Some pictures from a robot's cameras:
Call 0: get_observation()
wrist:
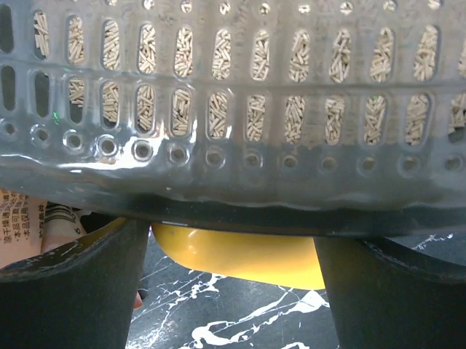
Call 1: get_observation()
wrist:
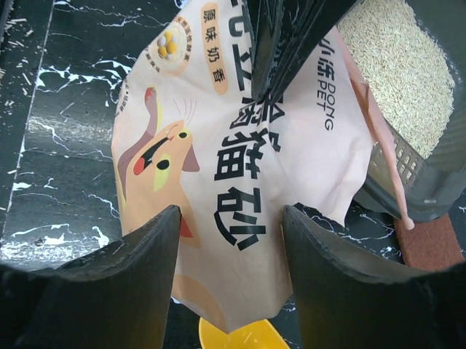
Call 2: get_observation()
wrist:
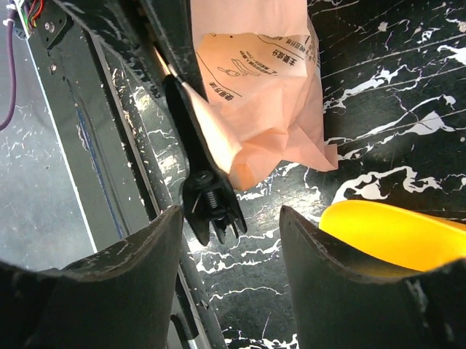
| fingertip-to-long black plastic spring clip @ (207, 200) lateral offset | 0.011 meters to the left |
